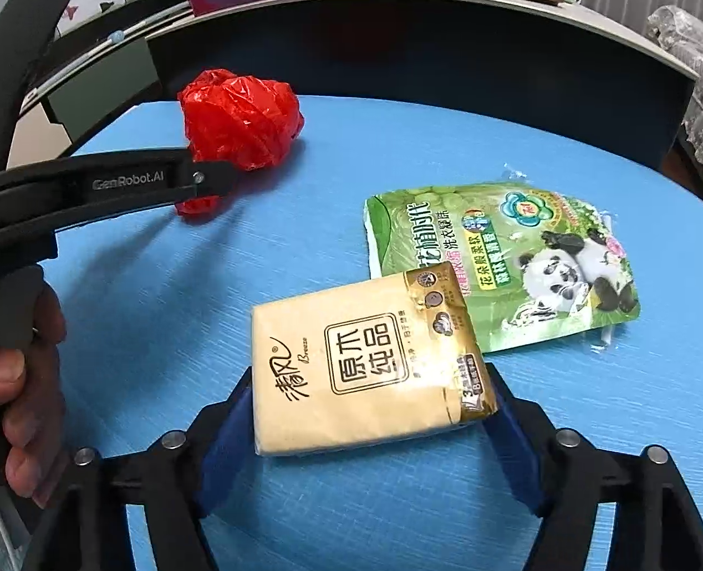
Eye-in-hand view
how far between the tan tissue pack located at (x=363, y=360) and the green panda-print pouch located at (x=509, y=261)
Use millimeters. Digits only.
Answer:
81
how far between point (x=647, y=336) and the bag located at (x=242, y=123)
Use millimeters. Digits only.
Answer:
234
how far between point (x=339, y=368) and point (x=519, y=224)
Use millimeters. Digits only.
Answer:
109
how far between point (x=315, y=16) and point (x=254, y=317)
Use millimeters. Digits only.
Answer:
266
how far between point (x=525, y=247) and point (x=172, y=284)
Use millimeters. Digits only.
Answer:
174
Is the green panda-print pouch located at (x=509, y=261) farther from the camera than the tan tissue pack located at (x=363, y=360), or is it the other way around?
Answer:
green panda-print pouch
